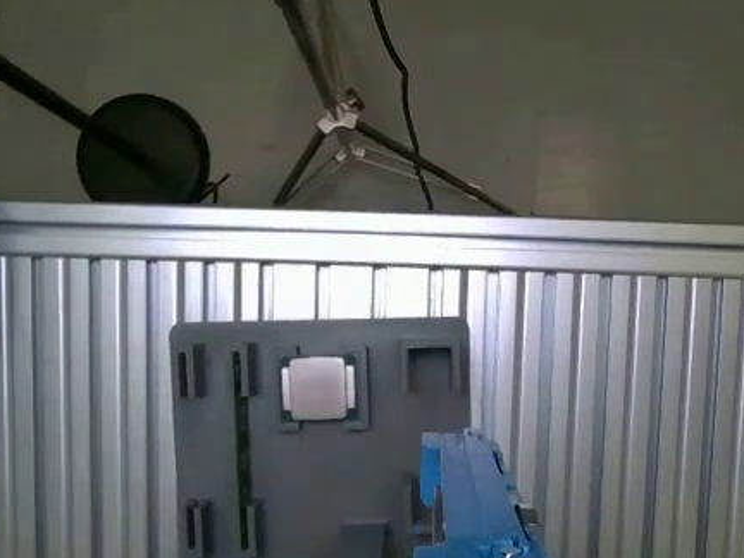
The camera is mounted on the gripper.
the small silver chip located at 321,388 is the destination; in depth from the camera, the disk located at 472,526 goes farther
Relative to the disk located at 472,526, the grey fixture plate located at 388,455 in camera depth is farther.
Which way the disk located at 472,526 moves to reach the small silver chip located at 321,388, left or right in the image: left.
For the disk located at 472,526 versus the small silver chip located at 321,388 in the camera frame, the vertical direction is down.
